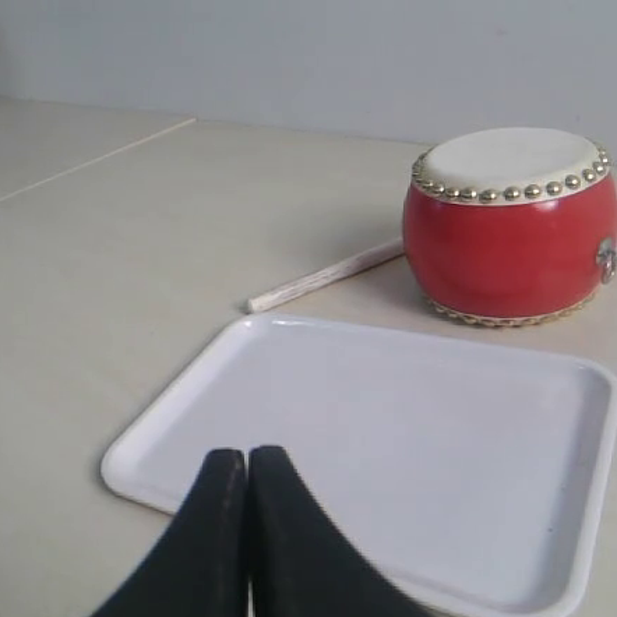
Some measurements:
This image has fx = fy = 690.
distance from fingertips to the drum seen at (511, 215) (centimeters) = 36.3
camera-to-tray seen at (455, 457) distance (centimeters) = 38.2
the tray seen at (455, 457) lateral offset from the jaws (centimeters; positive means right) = +12.3
